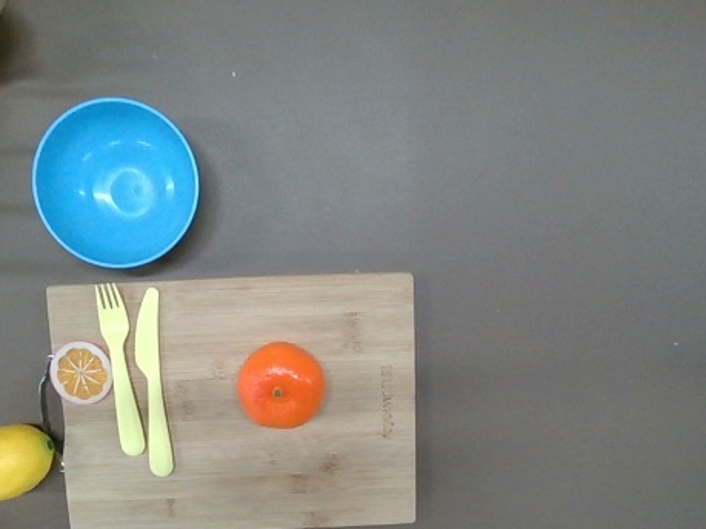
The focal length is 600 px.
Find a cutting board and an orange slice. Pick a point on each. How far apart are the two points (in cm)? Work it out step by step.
Cutting board: pixel (339, 471), depth ≈ 55.9 cm
Orange slice: pixel (79, 366), depth ≈ 53.8 cm
Difference in the image plane ≈ 25.6 cm
Depth difference = 55.9 - 53.8 = 2.1 cm
Straight-line distance = sqrt(difference in the image plane^2 + depth difference^2) = sqrt(25.6^2 + 2.1^2) = 25.7 cm
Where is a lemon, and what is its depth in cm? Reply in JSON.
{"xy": [3, 460], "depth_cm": 51.4}
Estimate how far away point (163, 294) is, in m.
0.533
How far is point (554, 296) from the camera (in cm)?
55.1
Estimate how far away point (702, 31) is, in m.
0.521
